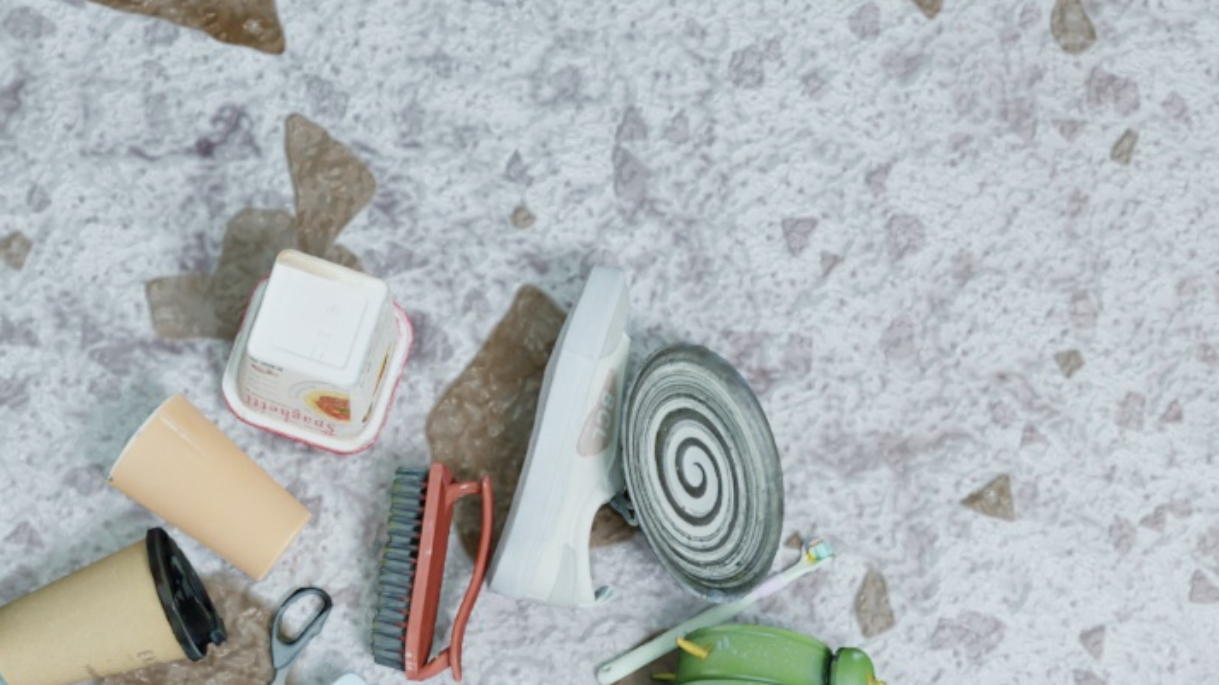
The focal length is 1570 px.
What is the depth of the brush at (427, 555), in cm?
105.9
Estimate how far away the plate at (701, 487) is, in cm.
106.2
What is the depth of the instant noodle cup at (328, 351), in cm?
104.3
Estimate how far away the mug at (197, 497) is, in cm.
105.3
